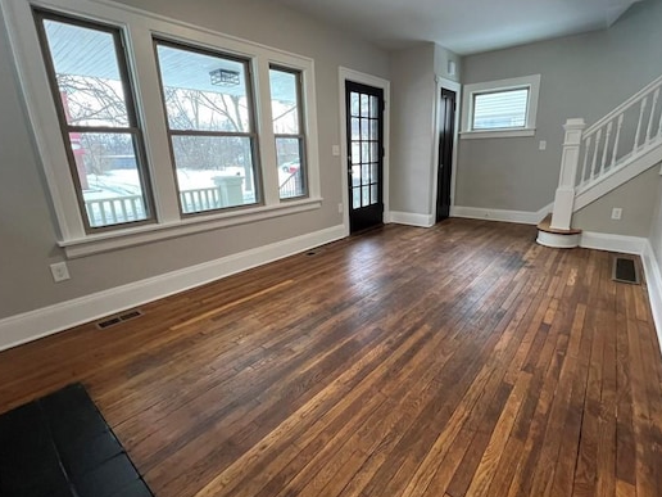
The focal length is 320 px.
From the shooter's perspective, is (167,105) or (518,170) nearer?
(167,105)

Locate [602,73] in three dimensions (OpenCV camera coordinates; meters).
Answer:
(3.62, -2.33, 3.94)

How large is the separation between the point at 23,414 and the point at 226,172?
2.24 meters

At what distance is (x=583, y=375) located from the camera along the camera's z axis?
1.68 metres

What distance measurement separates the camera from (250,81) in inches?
126

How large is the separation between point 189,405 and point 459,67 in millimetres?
5723

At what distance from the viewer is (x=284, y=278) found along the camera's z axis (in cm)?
322

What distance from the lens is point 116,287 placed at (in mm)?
2652

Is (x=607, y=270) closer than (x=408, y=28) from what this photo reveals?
Yes

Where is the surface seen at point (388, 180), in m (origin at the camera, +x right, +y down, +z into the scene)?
(0.96, -1.13, 5.19)

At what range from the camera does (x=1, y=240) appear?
215 centimetres

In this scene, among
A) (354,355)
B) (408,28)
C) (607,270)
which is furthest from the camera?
(408,28)

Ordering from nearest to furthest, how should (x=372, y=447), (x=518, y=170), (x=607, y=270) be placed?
(x=372, y=447), (x=607, y=270), (x=518, y=170)

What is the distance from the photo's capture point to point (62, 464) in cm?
141

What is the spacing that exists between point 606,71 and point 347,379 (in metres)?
5.14

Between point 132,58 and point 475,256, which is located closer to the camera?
point 132,58

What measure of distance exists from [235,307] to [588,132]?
13.9 feet

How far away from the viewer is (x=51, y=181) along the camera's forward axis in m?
2.25

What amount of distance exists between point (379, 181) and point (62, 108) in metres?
3.89

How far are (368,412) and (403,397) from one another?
8.1 inches

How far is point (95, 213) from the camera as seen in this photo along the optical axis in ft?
8.28

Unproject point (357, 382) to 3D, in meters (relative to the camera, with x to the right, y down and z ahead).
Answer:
(0.15, 0.71, 1.75)

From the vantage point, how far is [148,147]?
8.65 feet
